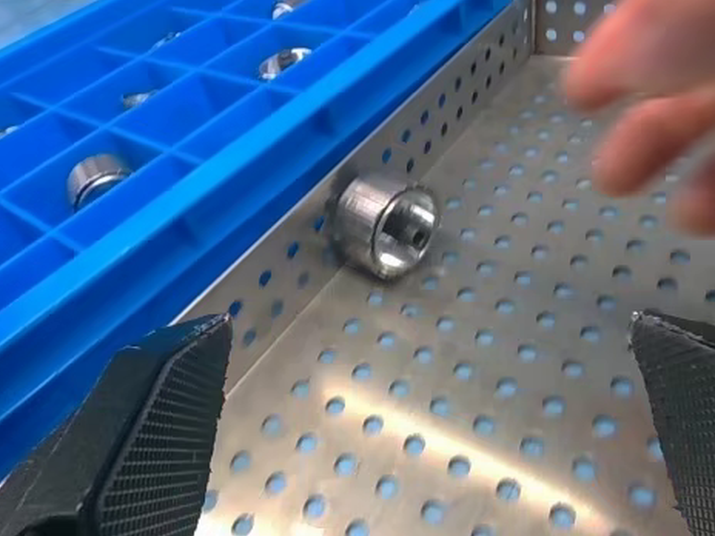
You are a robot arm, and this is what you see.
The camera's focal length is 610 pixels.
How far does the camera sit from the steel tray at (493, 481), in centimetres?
17.9 cm
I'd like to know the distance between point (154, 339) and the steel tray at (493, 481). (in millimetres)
127 mm
